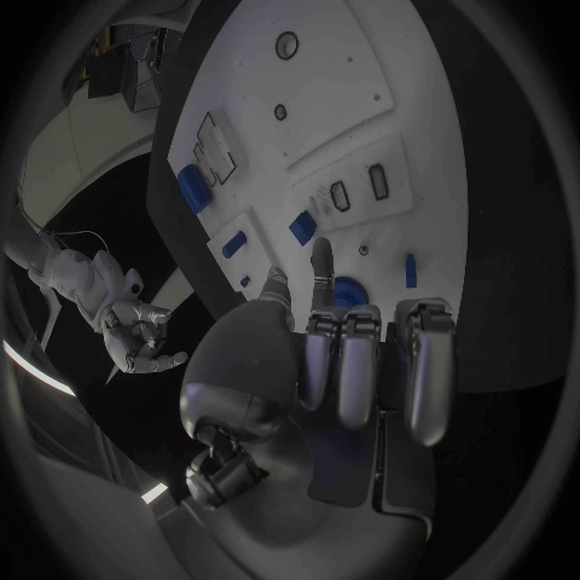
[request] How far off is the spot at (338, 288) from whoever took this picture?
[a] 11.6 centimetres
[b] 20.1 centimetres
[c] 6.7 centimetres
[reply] [b] 20.1 centimetres
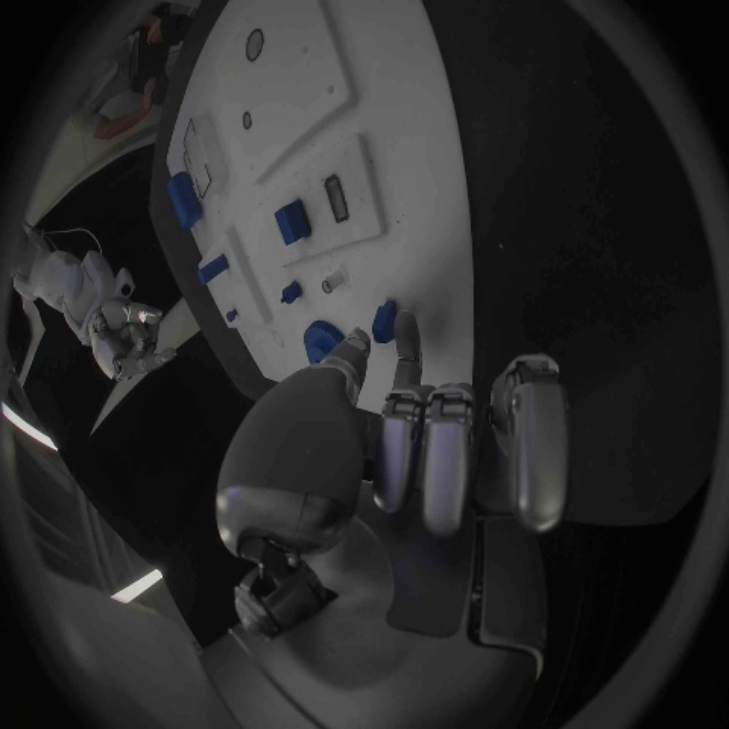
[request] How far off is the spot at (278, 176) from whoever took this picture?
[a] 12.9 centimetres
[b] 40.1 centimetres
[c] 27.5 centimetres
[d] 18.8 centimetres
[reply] [a] 12.9 centimetres
